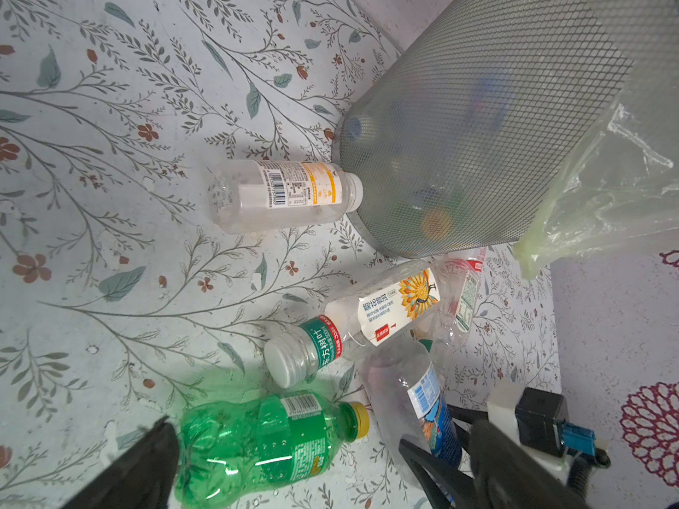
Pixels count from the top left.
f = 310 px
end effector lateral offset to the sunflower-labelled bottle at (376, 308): right: 0.048 m
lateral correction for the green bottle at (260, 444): left
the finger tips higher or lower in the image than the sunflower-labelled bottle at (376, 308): lower
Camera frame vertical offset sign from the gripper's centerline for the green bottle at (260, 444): down
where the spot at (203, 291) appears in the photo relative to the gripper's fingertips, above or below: above
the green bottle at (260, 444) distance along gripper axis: 0.075 m
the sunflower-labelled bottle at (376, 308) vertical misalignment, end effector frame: down: 0.078 m
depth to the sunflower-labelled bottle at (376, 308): 0.291 m
